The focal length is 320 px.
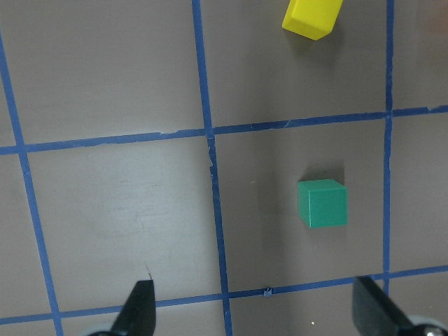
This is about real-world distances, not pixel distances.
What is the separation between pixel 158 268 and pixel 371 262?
308mm

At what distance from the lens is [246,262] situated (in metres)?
0.462

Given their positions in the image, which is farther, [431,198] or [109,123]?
[431,198]

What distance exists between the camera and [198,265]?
0.458m

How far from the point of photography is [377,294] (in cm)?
12.5

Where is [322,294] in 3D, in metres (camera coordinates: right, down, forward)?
(0.143, 0.185, 0.480)

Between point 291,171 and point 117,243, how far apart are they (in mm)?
256

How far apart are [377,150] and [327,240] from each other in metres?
0.144

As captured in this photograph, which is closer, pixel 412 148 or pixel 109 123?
pixel 109 123

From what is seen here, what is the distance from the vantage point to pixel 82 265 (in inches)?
17.52

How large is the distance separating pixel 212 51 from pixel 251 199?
0.652ft

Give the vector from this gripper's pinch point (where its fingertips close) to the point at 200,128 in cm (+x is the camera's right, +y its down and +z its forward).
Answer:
(-4.6, -11.0, 26.1)

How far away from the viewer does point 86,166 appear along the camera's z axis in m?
0.419

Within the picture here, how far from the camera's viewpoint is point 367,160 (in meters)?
0.446

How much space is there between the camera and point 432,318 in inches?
19.78

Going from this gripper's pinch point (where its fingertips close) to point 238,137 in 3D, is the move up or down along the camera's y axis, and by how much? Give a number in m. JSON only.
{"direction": "up", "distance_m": 0.099}

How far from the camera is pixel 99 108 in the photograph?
16.01 inches

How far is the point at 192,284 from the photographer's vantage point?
1.518 ft

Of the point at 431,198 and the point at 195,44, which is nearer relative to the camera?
the point at 195,44

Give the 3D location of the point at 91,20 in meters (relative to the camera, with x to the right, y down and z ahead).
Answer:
(-0.160, -0.177, 0.386)

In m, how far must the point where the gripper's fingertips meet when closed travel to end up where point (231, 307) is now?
0.346

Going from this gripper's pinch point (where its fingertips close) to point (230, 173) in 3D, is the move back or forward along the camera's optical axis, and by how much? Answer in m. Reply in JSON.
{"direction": "forward", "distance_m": 0.275}

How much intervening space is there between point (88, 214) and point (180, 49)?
245 millimetres

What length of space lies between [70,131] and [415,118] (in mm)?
453

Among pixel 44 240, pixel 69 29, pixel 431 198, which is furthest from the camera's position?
pixel 431 198

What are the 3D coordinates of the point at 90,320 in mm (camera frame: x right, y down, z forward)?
(-193, 216, 462)

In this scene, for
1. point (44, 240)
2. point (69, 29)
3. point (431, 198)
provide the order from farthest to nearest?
1. point (431, 198)
2. point (44, 240)
3. point (69, 29)
